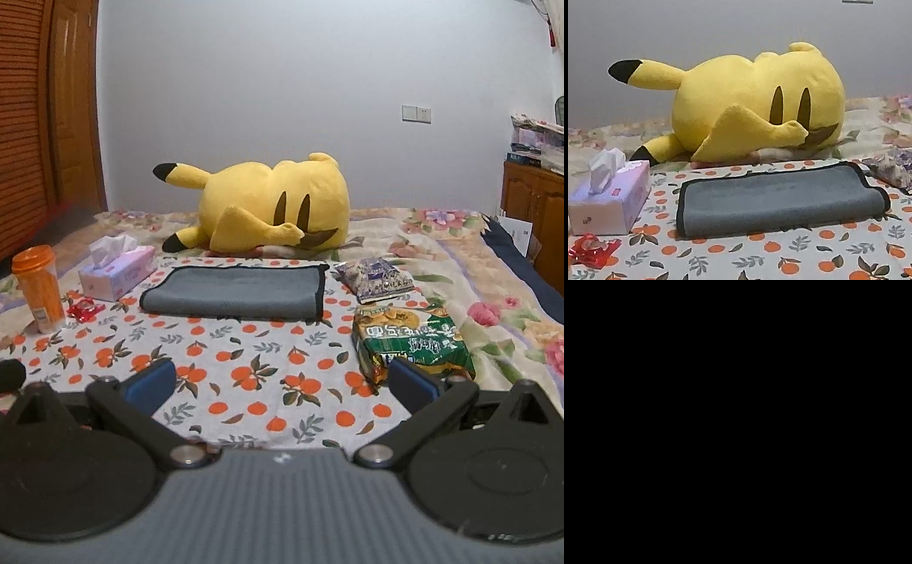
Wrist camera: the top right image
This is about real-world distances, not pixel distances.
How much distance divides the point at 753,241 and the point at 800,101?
1.328 feet

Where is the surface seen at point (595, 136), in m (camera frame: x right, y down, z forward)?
(-0.425, -0.020, 1.046)

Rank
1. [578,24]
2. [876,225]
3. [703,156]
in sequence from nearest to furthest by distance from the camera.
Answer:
1. [876,225]
2. [703,156]
3. [578,24]

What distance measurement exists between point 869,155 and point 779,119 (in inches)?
8.56

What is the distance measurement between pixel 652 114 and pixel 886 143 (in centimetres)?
130.8

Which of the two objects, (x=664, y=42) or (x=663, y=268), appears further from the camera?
(x=664, y=42)

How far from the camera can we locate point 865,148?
0.840m

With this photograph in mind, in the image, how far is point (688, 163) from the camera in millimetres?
806

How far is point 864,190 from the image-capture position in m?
0.542

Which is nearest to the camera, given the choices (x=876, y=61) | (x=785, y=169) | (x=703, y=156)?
(x=785, y=169)

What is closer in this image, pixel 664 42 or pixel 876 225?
pixel 876 225

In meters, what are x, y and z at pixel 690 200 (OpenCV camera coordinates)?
(-0.077, 0.093, 0.572)

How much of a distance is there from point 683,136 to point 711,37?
1.108 metres

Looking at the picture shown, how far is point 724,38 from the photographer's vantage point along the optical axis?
1.820m

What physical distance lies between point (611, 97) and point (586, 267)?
155.0 centimetres

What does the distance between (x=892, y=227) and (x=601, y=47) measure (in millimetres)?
1693

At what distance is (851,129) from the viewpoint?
97.3 cm

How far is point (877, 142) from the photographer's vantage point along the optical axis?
2.883 feet

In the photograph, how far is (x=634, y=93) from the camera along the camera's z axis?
6.093ft

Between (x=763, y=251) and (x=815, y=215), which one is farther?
(x=815, y=215)

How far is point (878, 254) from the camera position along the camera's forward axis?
422 mm

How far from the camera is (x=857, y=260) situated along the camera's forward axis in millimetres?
413

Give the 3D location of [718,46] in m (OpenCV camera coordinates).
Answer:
(-0.106, -0.470, 1.828)
